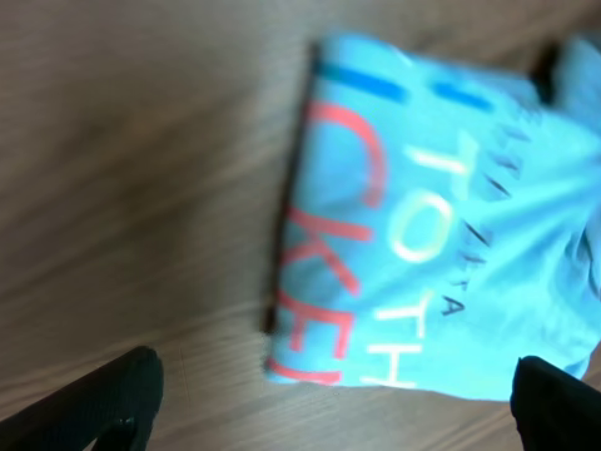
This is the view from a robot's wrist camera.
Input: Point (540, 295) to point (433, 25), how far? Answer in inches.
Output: I'd say 6.9 inches.
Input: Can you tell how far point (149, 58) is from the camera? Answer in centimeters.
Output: Somewhere near 20.4 centimeters.
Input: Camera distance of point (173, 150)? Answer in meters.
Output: About 0.219 meters from the camera.
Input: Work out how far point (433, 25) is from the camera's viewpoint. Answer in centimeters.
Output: Roughly 21.6 centimeters from the viewpoint.
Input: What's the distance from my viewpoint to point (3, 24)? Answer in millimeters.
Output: Maybe 193 millimeters.
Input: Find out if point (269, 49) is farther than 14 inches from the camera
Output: No.
